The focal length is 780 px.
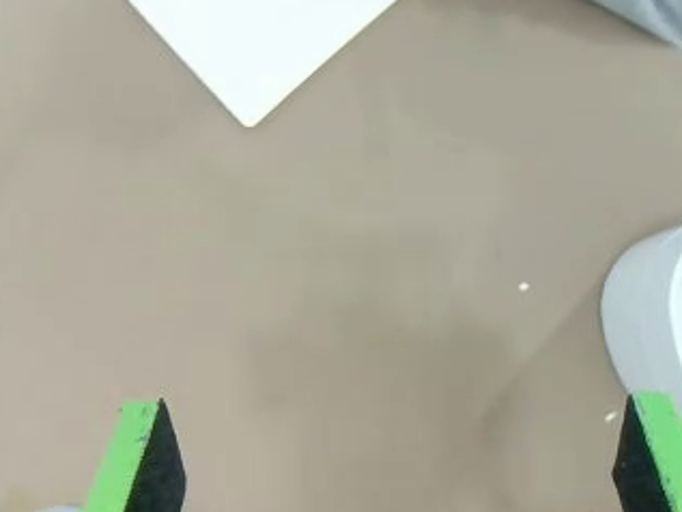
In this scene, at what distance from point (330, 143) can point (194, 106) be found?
3.92 inches

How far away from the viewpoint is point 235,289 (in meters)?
0.525

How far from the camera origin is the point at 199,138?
1.752 ft

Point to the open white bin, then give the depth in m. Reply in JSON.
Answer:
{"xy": [640, 310], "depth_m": 0.430}

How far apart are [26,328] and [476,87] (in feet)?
1.182

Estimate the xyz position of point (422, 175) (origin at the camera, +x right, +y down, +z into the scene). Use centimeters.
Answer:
(5.5, -5.4, 52.4)

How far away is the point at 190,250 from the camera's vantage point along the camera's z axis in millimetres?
529

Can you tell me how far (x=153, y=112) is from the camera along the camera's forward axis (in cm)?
53.7

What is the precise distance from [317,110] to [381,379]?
18.7 cm

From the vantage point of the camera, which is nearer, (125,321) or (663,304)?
(663,304)

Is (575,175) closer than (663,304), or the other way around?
(663,304)

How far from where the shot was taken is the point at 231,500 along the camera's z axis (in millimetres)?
515

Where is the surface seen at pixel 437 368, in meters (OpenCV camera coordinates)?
(0.063, 0.075, 0.515)

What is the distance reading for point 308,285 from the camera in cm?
52.3

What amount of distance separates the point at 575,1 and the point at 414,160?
169 mm

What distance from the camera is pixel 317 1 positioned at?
1.756 ft

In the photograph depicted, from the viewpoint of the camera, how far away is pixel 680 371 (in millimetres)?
380
